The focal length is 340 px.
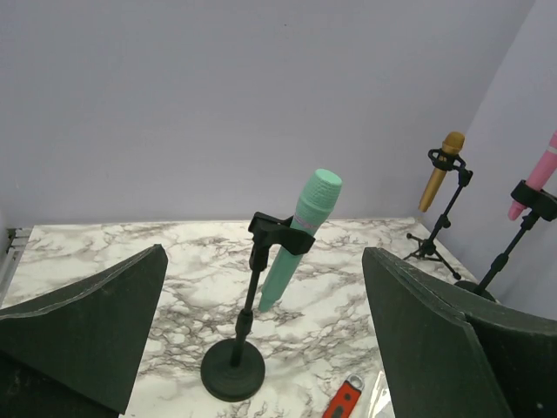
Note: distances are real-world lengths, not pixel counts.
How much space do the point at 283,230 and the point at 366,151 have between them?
0.614 meters

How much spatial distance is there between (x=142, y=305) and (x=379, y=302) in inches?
3.41

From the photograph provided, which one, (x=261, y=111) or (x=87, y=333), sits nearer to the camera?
(x=87, y=333)

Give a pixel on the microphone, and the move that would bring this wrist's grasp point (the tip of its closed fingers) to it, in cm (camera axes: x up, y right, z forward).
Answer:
(318, 196), offset (3.8, 5.0, 25.1)

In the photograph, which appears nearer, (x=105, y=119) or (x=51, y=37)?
(x=51, y=37)

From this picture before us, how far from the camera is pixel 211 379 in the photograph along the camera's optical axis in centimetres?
54.7

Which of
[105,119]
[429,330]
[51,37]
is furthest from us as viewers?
[105,119]

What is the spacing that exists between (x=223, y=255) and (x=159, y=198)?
21.4 cm

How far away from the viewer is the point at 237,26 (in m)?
0.676

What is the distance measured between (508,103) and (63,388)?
111.0 cm

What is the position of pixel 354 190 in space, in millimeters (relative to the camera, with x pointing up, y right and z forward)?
(68, 222, 1025)

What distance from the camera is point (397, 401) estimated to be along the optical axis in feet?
0.355

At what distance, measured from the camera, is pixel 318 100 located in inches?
32.35

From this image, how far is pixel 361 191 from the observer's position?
3.399 feet

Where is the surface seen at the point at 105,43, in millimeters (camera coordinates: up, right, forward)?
(313, -325, 625)

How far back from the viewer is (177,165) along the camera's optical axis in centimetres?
80.8

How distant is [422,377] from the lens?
8.9 centimetres

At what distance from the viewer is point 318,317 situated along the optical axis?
2.364ft
